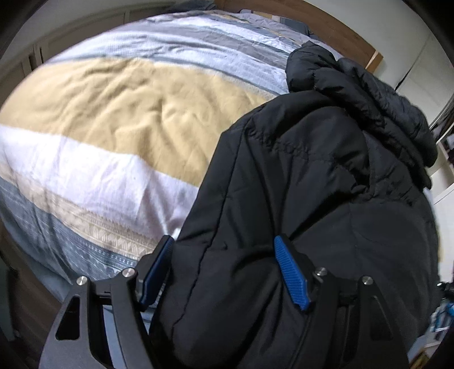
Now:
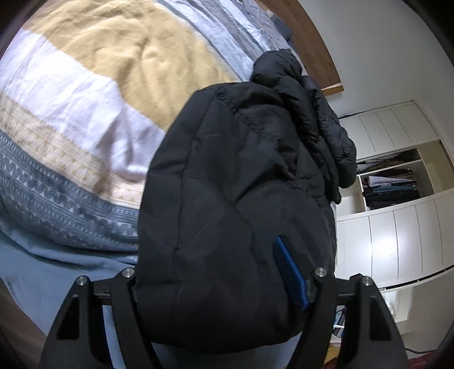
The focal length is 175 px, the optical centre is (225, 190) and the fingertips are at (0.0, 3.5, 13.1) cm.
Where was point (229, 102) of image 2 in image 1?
[261, 135]
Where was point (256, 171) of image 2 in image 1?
[310, 206]
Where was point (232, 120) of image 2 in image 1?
[268, 158]
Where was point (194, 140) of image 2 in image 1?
[226, 198]
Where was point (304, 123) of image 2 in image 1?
[362, 111]
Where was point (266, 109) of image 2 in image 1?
[310, 120]
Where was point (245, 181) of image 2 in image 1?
[296, 224]
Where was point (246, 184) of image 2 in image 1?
[296, 226]
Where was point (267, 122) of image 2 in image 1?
[313, 137]
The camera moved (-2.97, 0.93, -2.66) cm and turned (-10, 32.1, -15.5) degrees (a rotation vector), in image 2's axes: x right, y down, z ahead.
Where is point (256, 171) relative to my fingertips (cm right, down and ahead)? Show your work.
Match in image 1: (310, 206)
Lens distortion: too large to triangulate
Depth ≈ 13.7 cm
Right of the camera = (x - centre x) × depth / focal length = (256 - 225) × 13.7 / 175 = 2.4 cm
Down from the camera = (y - centre y) × depth / focal length = (171 - 190) × 13.7 / 175 = -1.5 cm
Offset = (right, down, depth) - fingertips = (2.4, -1.5, 13.7) - (0.0, 3.5, 13.1) = (2.4, -5.0, 0.6) cm
Between the fingers? no
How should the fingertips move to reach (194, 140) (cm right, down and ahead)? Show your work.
Match in image 1: (226, 198)
Lens distortion: small
Without the rotation = (226, 198) rotated by (10, -32.1, 15.5) degrees = (119, 150)
Disparity in x = 119 - 194 = -75 px
Pixels from centre = 119 - 225 = -106 px
Depth = (focal length × move right - pixels from centre × move ahead) / disparity = (175 × (-2.97) - (-106) × (-2.66)) / (-75) = (-519.75 - 281.96) / (-75) = -801.71 / (-75) = 10.7 cm
Right of the camera ≈ -2.0 cm
Down from the camera ≈ -3.2 cm
Offset = (right, down, depth) - fingertips = (-2.0, -3.2, 10.7) - (0.0, 3.5, 13.1) = (-2.0, -6.7, -2.4) cm
Between the fingers? no
